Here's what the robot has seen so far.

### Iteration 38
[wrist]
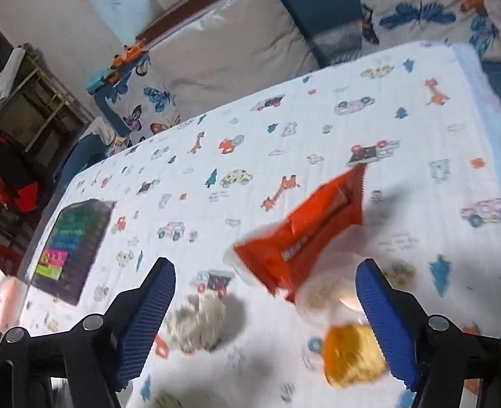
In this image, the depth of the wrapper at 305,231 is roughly 0.18 m.
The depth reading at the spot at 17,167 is 1.27 m.
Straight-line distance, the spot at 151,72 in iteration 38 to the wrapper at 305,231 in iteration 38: 1.27 m.
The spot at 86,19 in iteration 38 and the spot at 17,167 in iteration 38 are 0.91 m apart.

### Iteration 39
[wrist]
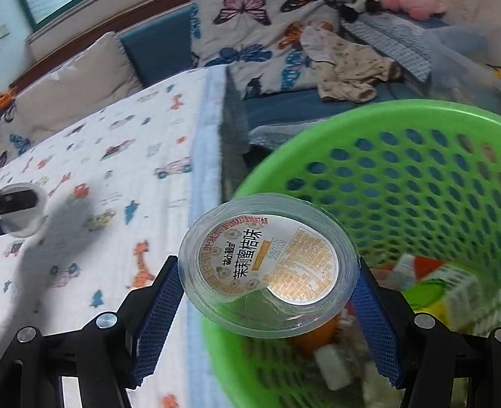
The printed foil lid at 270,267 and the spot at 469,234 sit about 0.26 m from each other.
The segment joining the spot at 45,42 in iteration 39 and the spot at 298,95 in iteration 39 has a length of 1.85 m.
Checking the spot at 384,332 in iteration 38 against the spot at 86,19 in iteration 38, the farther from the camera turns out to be the spot at 86,19 in iteration 38.
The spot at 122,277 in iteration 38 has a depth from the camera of 0.40 m.
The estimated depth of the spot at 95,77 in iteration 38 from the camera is 1.46 m.
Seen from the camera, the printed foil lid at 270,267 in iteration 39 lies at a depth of 0.11 m.
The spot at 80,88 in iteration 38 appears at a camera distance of 1.63 m.
